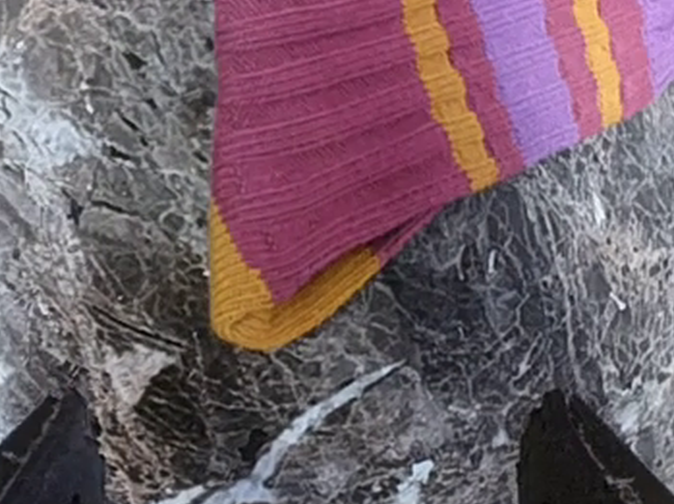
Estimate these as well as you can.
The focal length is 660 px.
How far is the ribbed cloth sock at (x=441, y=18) from the end effector fingertips? approx. 0.103 m
